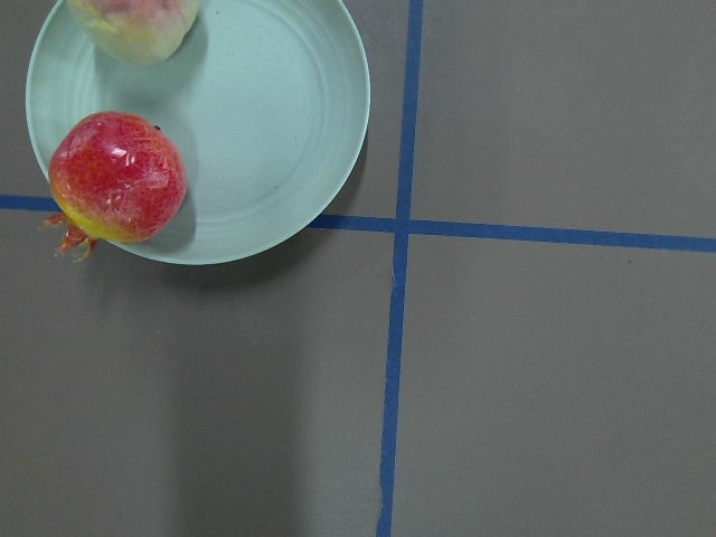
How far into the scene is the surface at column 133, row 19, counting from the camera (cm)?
approximately 30.9 cm

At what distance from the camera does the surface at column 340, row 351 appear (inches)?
approximately 14.6 in

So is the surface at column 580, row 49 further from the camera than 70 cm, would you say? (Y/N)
N

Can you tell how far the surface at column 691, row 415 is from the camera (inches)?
approximately 14.8 in

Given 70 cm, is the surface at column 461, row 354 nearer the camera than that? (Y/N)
Y

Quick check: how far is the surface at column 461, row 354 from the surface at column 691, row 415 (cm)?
approximately 17.5 cm

